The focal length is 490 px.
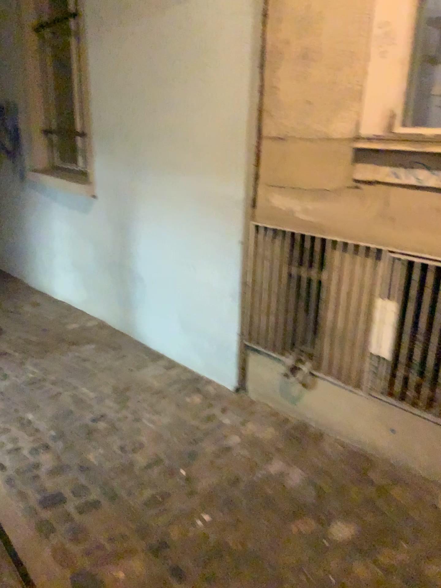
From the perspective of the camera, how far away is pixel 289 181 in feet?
6.84

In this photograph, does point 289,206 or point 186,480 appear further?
point 289,206

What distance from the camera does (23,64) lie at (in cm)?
434

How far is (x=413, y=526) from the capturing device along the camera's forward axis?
1636 mm

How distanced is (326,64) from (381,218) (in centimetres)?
62

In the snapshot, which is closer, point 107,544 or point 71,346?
point 107,544

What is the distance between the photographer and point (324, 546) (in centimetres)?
158

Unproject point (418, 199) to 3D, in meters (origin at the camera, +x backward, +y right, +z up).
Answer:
(-1.67, 0.68, 0.30)

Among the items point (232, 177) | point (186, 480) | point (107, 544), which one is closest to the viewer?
point (107, 544)

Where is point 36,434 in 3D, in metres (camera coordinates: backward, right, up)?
(-2.28, -0.86, -0.69)

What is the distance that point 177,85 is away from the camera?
99.3 inches

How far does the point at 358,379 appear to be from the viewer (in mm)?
2006

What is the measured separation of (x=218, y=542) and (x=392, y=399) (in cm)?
84

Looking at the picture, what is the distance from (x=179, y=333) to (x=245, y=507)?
1.31 m

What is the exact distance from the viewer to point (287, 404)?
91.6 inches

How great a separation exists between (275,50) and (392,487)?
1.78 metres

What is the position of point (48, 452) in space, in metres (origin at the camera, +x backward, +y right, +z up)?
(-2.12, -0.75, -0.72)

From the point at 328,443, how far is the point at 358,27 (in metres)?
1.64

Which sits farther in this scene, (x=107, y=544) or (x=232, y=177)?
(x=232, y=177)

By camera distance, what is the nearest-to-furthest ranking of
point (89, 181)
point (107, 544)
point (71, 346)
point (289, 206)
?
point (107, 544) < point (289, 206) < point (71, 346) < point (89, 181)

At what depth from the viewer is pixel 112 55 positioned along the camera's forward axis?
3035 millimetres

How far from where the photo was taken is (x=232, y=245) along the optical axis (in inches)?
93.2

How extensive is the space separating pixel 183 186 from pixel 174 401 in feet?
3.78
